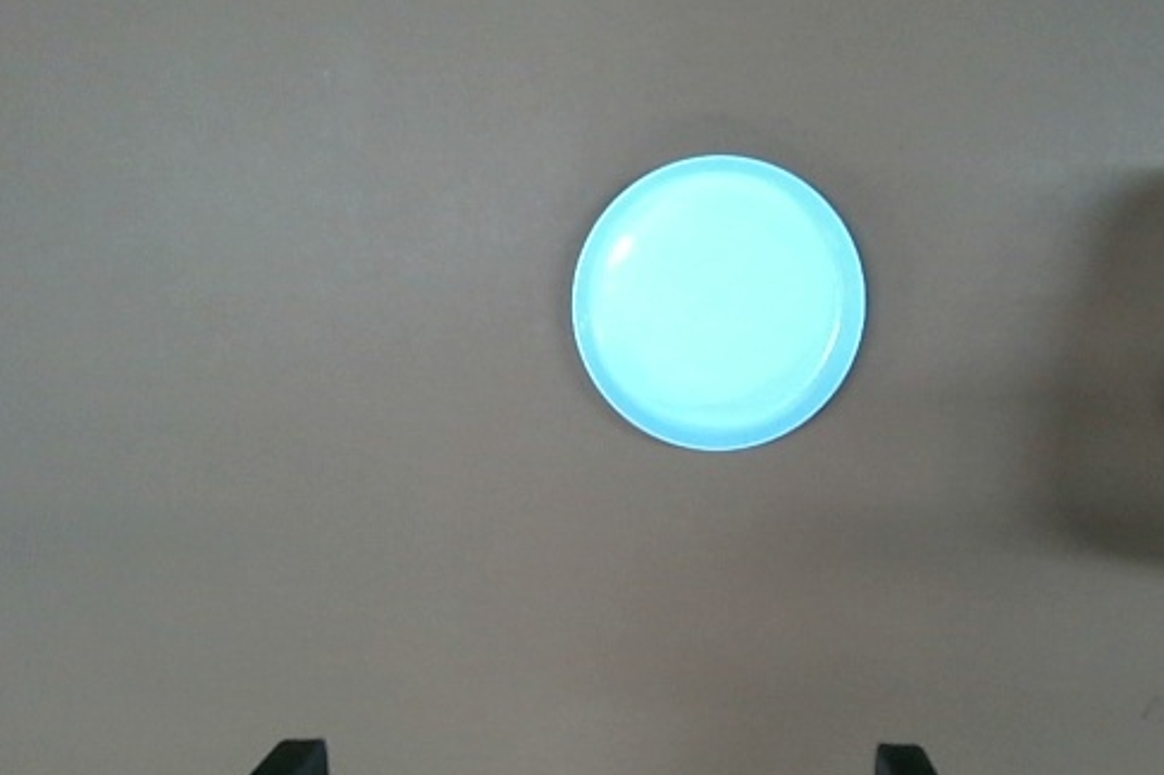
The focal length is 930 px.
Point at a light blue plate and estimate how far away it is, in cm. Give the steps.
Position in the image: (716, 292)
Edge pixels: (719, 156), (719, 449)
Span in the image = 449 - 156 = 293 px
Physical span ≈ 18.5 cm
Depth = focal length * physical span / span in the image = 930 * 18.5 / 293 = 58.7 cm
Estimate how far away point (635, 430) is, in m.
0.620
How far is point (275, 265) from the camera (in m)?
0.609
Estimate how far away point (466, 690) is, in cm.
65.7
